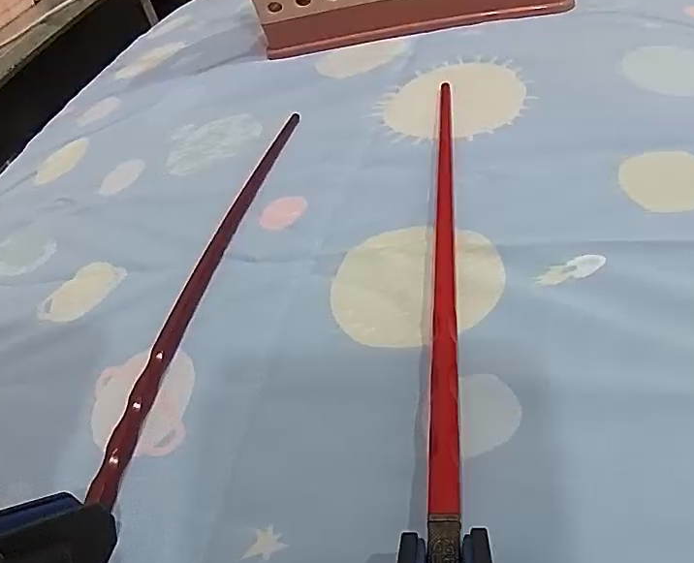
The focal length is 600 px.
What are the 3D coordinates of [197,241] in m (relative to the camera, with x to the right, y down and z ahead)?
(-0.060, -0.017, 0.236)

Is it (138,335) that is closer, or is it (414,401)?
(414,401)

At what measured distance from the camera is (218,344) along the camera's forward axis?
19.0 cm

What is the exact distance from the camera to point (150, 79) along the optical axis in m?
0.416

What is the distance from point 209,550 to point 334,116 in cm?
19.8

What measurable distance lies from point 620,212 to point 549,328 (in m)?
0.053

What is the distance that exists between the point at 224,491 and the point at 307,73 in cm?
24.1

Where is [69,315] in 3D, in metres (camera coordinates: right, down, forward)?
(-0.118, 0.009, 0.235)

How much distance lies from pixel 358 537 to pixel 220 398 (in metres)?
0.064

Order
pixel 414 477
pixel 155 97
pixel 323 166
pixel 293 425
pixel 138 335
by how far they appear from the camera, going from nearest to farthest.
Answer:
pixel 414 477 < pixel 293 425 < pixel 138 335 < pixel 323 166 < pixel 155 97

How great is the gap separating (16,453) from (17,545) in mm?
83

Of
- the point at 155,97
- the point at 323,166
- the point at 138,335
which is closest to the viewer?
the point at 138,335

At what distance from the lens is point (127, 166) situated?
31.4cm

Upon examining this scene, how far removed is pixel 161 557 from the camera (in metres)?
0.142

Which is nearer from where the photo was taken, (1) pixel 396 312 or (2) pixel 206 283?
(1) pixel 396 312

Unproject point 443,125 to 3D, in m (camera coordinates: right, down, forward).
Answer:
(0.037, -0.064, 0.238)

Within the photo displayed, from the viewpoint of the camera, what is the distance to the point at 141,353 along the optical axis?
201mm

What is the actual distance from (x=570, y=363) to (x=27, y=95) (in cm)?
69.0

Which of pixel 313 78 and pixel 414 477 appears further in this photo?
pixel 313 78

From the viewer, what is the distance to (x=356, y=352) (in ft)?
0.555

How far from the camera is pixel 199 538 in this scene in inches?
5.61

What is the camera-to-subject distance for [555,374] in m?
0.144

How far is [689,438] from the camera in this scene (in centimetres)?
11.9
